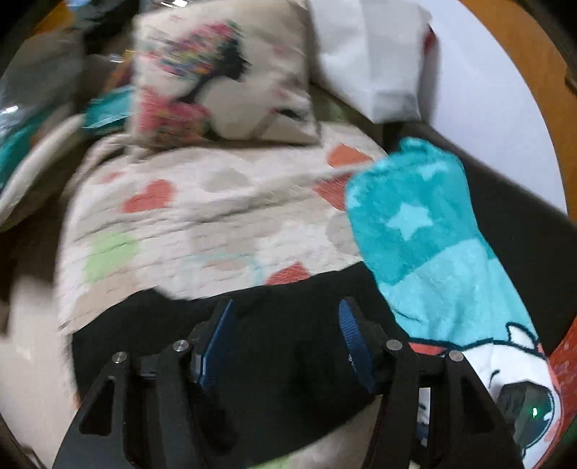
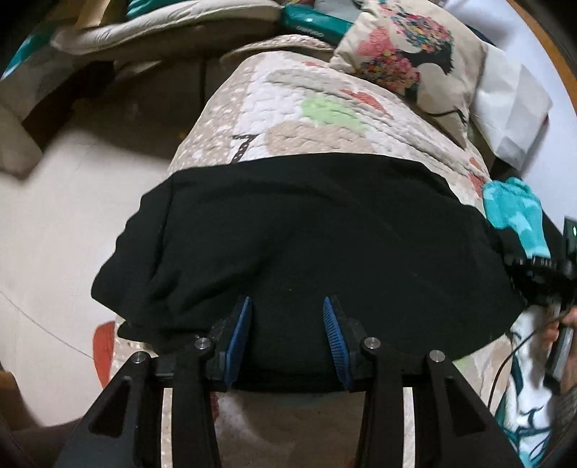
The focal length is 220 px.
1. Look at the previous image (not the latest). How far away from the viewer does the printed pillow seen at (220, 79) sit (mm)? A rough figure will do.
286 mm.
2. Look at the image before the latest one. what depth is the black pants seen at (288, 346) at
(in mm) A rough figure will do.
218 mm.
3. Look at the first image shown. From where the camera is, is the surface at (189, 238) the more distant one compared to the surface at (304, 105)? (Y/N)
N.
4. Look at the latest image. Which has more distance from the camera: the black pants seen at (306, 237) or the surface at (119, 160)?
The surface at (119, 160).
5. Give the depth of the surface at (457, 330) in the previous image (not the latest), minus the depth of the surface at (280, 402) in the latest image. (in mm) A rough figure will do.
66 mm.
